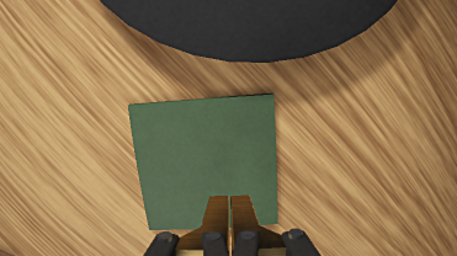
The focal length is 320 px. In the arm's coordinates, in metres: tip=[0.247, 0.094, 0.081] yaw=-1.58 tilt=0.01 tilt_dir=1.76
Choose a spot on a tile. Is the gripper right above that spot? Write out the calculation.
Tile: at (205, 156)
Where the gripper would land: (229, 144)
Offset right in the image ≈ -0.017 m
Offset up in the image ≈ -0.008 m
Image right, in the arm's axes = (cos(yaw), sin(yaw)) = (cos(-1.58), sin(-1.58)) = (-0.009, -1.000)
Image up, in the arm's axes = (-sin(yaw), cos(yaw)) = (1.000, -0.009)
Move = offset right × image right + offset up × image up = -0.017 × (-0.009, -1.000) + (-0.008) × (1.000, -0.009) = (-0.008, 0.017) m
Target = tip + move = (0.247, 0.094) + (-0.008, 0.017) = (0.239, 0.111) m
Distance to move = √((-0.008)² + 0.017²) = 0.019 m
Lined up (within 0.02 m)? 0.019 < 0.02, so yes
